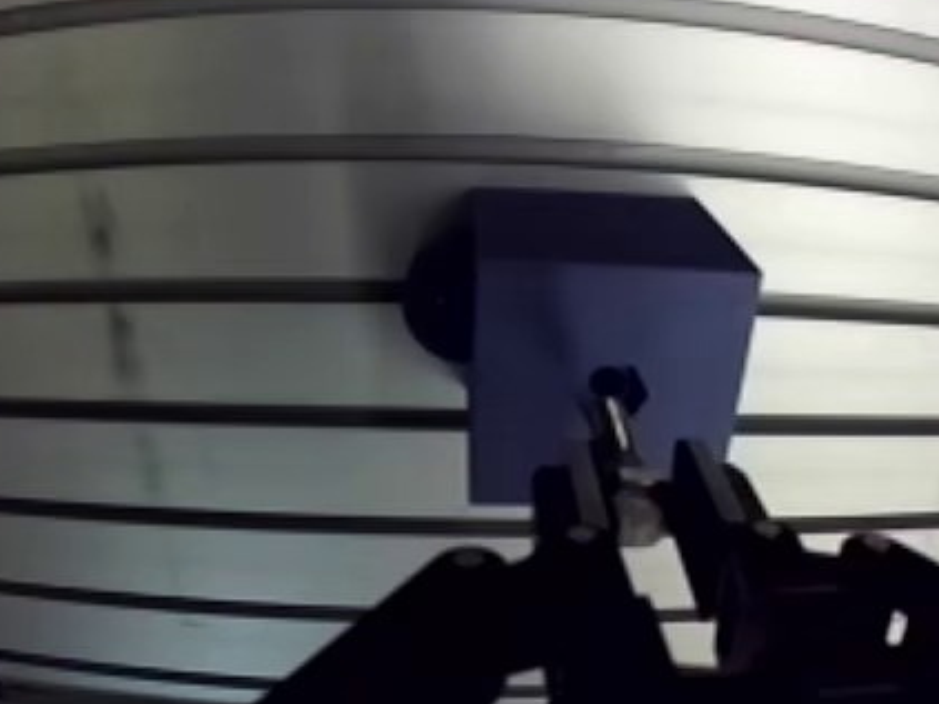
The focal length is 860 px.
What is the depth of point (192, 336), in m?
0.294
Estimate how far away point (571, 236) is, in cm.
22.9
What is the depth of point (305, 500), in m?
0.330
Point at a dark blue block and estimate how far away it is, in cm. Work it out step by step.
Pixel: (618, 280)
Edge pixels: (473, 346), (746, 346)
Size in the image = 746 - 473 = 273 px
Physical size: about 7.3 cm
Depth = focal length * physical size / size in the image = 860 * 7.3 / 273 = 23.0 cm
